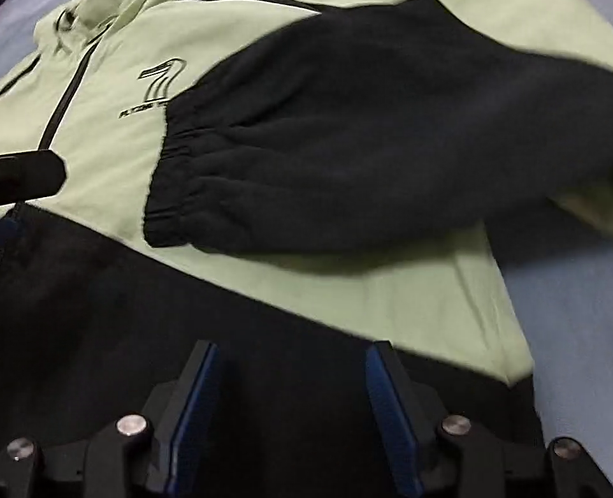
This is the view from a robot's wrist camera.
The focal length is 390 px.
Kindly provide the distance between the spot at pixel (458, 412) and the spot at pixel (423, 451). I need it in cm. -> Roughly 4.8 centimetres in a straight line.
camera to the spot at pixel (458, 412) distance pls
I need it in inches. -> About 4.4 inches from the camera.
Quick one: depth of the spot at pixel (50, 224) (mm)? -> About 198 millimetres.
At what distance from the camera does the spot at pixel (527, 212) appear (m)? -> About 0.150 metres from the camera.
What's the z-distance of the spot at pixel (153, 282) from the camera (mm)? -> 163 millimetres from the camera.
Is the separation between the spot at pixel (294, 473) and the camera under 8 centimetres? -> no
